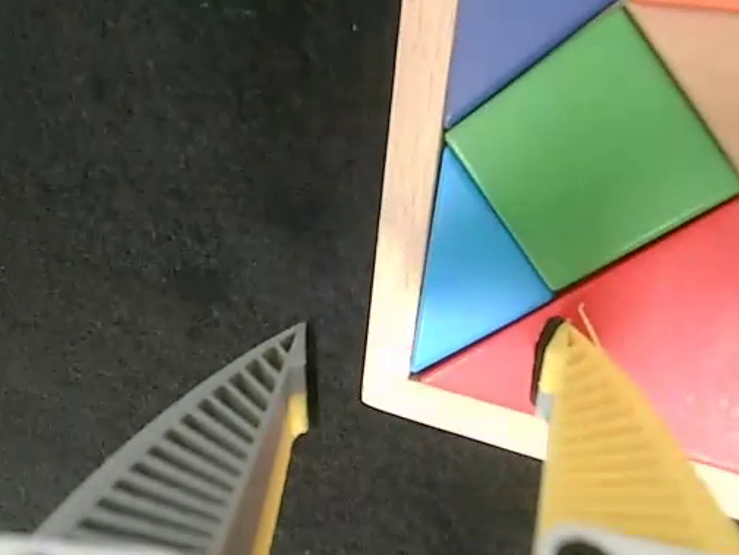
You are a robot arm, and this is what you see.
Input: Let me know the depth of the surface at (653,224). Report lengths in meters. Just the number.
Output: 0.123
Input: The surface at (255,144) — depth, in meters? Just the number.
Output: 0.164
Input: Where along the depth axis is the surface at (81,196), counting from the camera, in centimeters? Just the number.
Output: 19.2
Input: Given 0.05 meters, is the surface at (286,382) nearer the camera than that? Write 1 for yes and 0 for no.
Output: 0
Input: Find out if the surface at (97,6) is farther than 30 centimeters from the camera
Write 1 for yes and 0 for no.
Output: 0
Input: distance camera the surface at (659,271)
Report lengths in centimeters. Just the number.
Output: 12.6
